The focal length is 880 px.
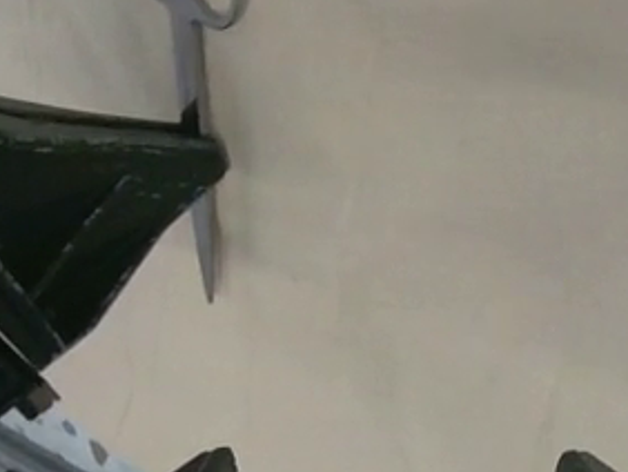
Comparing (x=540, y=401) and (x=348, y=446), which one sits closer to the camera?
(x=540, y=401)

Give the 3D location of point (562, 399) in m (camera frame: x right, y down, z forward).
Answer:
(0.069, 0.045, 0.235)

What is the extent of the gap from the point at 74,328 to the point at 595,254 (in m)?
0.146

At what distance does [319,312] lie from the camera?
29.2 centimetres

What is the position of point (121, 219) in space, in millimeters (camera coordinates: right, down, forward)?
(-55, -4, 263)

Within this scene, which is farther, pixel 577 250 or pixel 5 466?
pixel 5 466

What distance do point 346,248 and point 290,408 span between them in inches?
3.69

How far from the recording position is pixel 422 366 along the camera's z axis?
0.270m

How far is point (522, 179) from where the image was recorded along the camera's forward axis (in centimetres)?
21.1

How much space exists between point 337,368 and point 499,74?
5.20 inches

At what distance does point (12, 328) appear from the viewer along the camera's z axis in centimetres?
23.0

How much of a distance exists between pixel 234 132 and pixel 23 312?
8.5cm

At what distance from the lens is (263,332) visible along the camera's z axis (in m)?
0.321

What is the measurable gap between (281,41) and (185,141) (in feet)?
0.153

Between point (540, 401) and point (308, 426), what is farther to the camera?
point (308, 426)

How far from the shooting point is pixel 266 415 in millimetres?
349

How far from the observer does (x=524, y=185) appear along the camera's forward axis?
21.2 centimetres

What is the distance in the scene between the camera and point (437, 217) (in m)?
0.236

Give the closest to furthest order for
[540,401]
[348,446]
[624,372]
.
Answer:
[624,372] < [540,401] < [348,446]

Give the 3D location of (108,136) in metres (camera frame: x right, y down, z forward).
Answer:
(-0.055, -0.026, 0.251)

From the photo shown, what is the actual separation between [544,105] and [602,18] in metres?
0.025

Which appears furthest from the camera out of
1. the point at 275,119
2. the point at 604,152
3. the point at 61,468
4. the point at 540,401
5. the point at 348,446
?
the point at 61,468

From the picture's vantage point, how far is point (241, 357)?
340 millimetres
